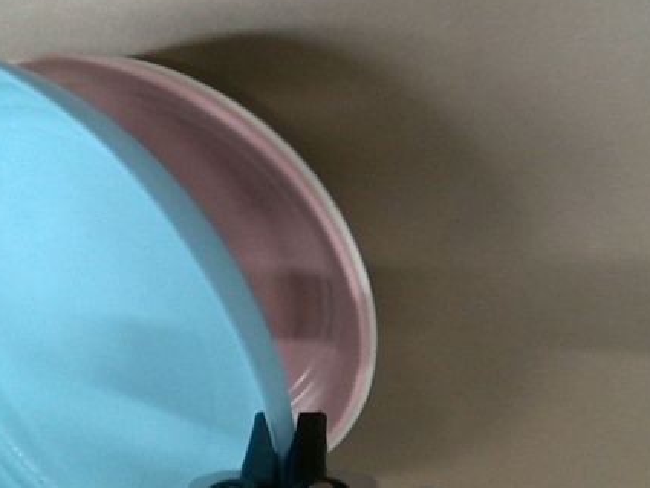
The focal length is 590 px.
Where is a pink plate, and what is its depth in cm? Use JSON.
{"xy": [282, 270], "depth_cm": 22.2}
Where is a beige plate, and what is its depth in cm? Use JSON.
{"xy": [366, 300], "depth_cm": 20.1}
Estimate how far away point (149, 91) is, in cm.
19.7
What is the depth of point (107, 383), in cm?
19.7
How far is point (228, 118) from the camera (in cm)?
19.2
